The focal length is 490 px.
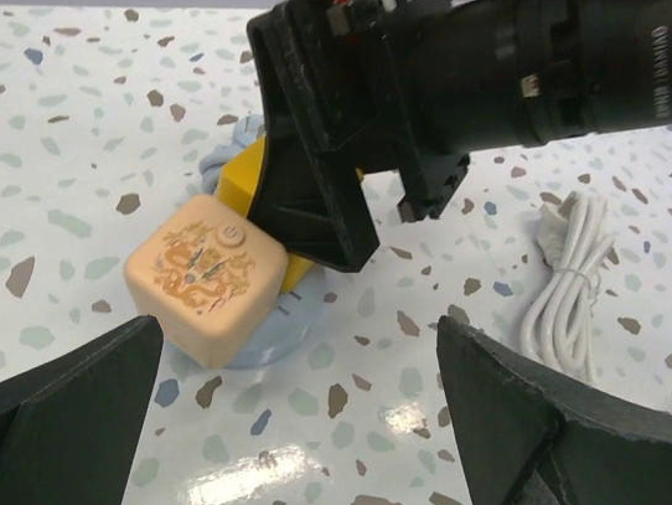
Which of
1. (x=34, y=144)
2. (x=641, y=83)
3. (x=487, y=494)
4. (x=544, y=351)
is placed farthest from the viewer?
(x=34, y=144)

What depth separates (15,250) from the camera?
28.5 centimetres

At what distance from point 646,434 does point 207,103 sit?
0.40m

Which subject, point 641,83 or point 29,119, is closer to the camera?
point 641,83

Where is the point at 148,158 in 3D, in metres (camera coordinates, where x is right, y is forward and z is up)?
(-0.139, 0.351, 0.070)

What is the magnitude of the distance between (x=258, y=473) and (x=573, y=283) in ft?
0.80

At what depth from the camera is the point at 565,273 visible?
0.35 m

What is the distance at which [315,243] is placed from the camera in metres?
0.22

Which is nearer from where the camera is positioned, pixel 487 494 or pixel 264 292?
pixel 487 494

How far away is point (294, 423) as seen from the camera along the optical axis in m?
0.27

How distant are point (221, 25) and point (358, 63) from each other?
1.151 feet

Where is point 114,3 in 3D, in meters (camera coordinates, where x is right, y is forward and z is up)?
(-0.218, 0.462, 0.245)

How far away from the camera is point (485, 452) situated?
0.353 feet

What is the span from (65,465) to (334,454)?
0.20 m

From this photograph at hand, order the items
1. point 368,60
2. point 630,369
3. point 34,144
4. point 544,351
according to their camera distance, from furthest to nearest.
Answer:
1. point 630,369
2. point 34,144
3. point 544,351
4. point 368,60

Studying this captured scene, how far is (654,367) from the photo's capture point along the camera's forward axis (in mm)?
361

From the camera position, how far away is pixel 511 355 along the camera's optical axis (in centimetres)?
10.9

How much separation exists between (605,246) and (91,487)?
0.36 metres

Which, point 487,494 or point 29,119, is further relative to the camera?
point 29,119

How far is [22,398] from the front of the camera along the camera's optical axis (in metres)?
0.08

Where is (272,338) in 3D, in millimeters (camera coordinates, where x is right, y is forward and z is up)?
(-36, 272, -48)

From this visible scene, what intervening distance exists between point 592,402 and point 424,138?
12.6 centimetres

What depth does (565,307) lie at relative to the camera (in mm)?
324
